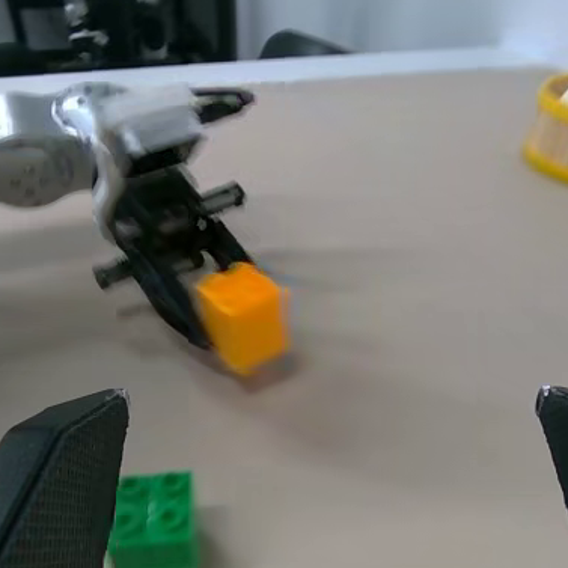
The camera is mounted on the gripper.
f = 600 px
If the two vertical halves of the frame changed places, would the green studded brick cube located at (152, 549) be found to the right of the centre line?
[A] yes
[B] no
[A]
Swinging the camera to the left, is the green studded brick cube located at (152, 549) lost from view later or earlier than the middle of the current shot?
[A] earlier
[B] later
[B]
